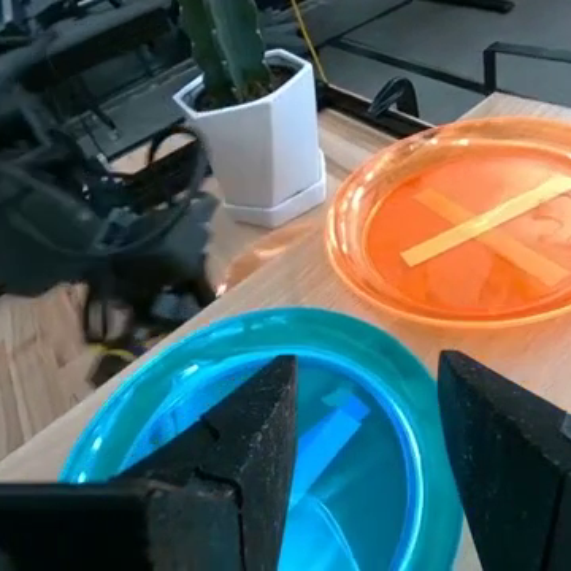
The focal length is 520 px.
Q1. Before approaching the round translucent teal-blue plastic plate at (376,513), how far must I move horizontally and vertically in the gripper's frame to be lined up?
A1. right 0.2 in, down 2.8 in

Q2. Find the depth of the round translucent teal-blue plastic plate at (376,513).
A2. 6.5 in

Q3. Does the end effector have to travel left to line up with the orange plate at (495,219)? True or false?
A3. false

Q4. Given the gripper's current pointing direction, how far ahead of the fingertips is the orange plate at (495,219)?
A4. 6.3 in

